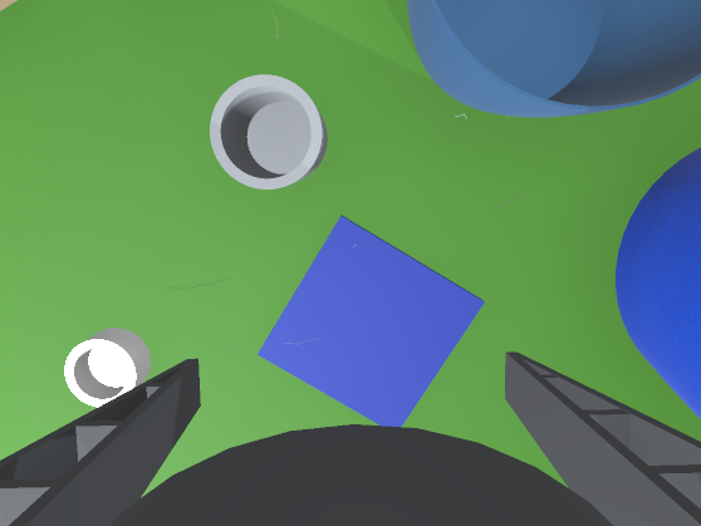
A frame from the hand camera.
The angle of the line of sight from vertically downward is 12 degrees.
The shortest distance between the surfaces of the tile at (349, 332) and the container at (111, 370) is 5.4 cm.
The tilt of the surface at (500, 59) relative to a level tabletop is 0 degrees.
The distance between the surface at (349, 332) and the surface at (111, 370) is 11.8 cm.
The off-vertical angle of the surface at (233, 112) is 1 degree.
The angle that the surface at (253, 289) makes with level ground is 0 degrees.
